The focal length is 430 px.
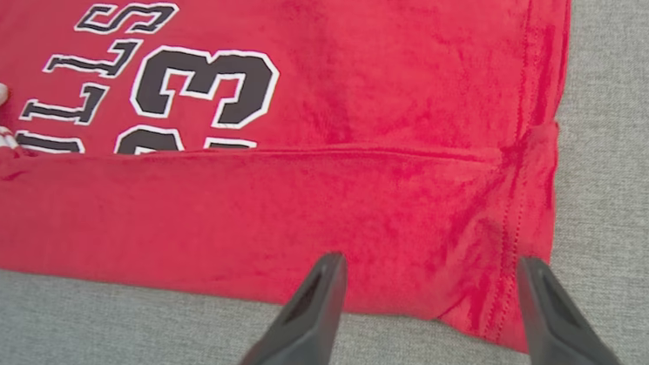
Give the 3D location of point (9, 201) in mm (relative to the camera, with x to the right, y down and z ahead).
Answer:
(-170, 12, 267)

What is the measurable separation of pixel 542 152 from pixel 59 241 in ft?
0.798

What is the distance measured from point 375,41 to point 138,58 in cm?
14.1

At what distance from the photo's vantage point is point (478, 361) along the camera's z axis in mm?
159

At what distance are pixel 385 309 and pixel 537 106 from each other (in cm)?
11.1

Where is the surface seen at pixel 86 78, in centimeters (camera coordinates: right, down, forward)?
(-13.7, -5.9, 28.6)

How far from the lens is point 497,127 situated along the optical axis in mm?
186

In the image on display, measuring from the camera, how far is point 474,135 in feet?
0.618

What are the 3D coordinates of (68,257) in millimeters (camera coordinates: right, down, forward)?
(-129, 39, 242)

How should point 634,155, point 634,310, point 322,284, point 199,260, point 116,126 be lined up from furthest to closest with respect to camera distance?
point 116,126 → point 199,260 → point 634,155 → point 634,310 → point 322,284

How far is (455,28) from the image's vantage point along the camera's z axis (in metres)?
0.215

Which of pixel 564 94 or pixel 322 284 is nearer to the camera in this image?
pixel 322 284

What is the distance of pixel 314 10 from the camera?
24.0 centimetres

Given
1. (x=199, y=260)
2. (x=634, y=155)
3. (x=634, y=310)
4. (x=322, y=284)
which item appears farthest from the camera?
(x=199, y=260)

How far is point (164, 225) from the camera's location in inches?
8.95

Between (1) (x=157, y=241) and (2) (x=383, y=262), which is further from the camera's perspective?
(1) (x=157, y=241)

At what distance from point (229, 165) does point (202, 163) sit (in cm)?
1.6

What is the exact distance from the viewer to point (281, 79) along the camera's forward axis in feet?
0.764

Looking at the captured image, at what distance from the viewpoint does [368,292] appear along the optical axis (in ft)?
0.577

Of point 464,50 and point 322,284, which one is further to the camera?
point 464,50

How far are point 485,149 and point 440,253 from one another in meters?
0.053

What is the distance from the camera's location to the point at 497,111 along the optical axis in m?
0.188

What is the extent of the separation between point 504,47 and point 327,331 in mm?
172
